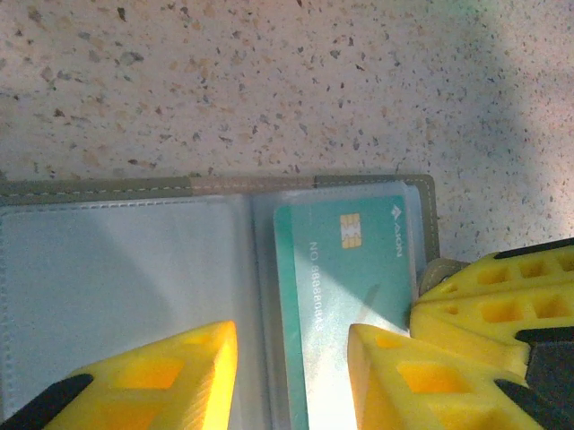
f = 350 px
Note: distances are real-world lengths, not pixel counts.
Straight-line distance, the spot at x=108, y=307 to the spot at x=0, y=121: 2.0 inches.
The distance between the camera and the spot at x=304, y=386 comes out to 4.1 inches.
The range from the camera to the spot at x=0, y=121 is 3.2 inches.
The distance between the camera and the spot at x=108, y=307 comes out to 3.6 inches.
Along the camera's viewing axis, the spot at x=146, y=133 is 3.8 inches out.
